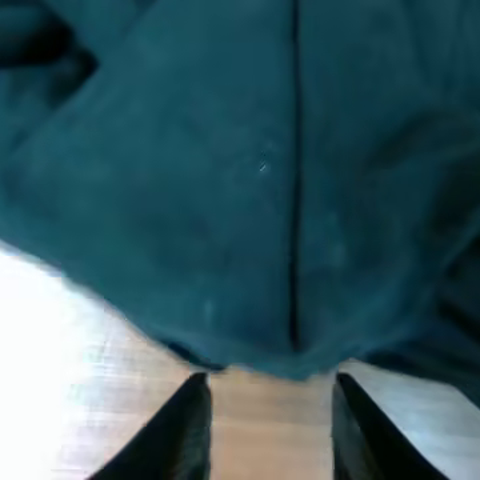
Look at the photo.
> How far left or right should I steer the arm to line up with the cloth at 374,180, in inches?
right 1.1
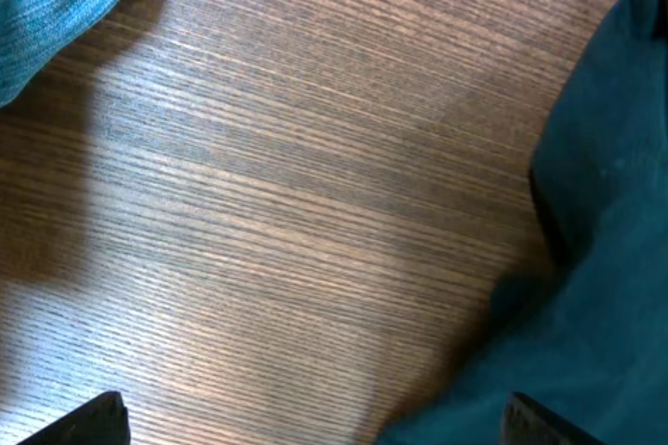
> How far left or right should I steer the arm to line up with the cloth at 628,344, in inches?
right 4.6
